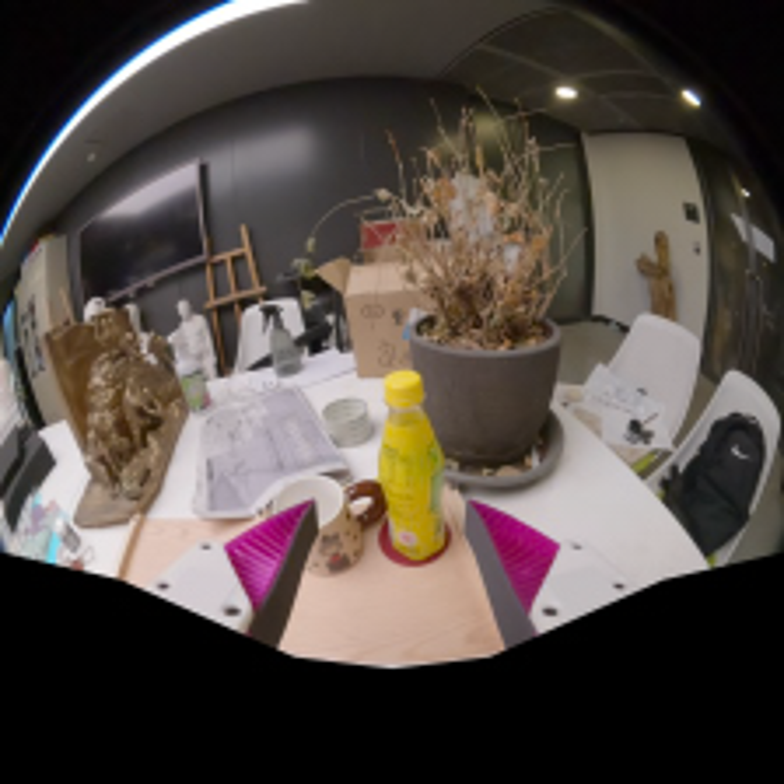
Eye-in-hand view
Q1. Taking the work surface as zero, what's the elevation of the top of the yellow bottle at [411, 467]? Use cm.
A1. ~22.7 cm

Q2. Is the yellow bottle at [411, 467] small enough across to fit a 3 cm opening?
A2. No

